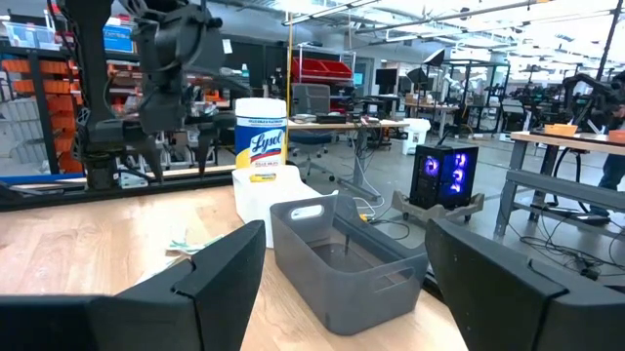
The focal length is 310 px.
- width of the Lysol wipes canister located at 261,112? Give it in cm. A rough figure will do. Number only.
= 10
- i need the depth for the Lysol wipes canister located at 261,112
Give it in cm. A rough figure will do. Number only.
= 62
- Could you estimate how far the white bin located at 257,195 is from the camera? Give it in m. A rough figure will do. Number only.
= 0.55
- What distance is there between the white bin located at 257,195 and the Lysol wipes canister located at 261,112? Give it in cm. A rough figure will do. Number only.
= 18
